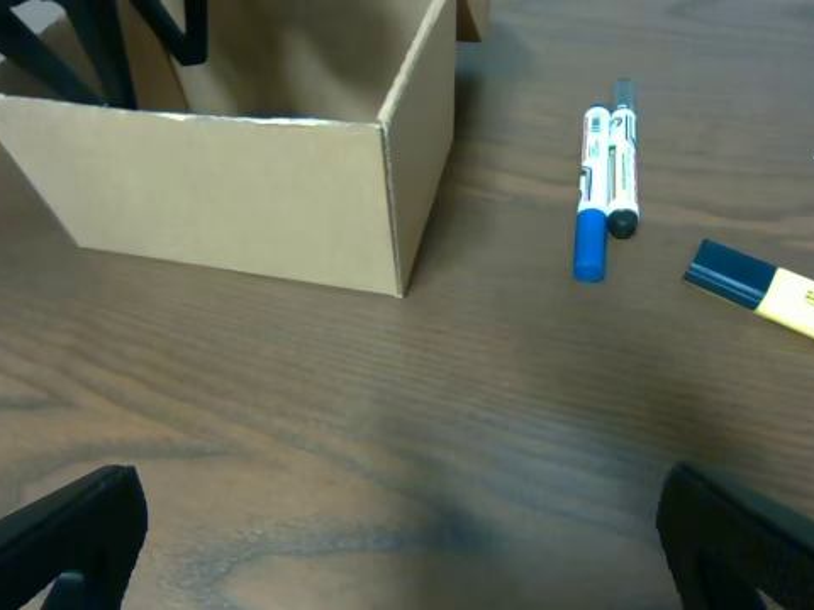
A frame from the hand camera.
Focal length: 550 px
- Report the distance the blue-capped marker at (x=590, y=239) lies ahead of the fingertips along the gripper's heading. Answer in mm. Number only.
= 187
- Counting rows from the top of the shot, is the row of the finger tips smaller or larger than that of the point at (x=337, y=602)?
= smaller
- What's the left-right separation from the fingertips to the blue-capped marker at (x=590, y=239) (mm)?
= right by 95
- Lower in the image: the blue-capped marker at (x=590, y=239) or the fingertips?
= the fingertips
